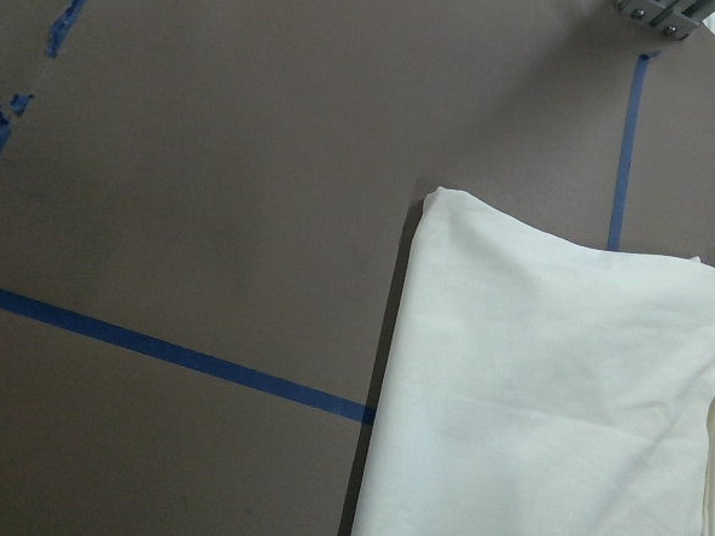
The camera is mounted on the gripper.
(1) Give me the direct distance from the point at [1, 228] to the point at [152, 500].
Options: 0.088 metres | 0.317 metres | 0.167 metres | 0.603 metres
Solution: 0.167 metres
(2) Give me the direct distance from the point at [454, 525] to the point at [559, 175].
Options: 0.864 metres | 0.379 metres | 0.573 metres | 0.251 metres
Solution: 0.251 metres
(3) Give me the direct distance from the point at [99, 504] to the point at [623, 181].
Options: 0.258 metres | 0.408 metres
Solution: 0.408 metres
(4) distance from camera to the point at [675, 22]?
Options: 0.460 metres | 0.262 metres
Solution: 0.460 metres
(5) The point at [454, 525] — depth?
Options: 0.329 metres | 0.158 metres
Solution: 0.329 metres
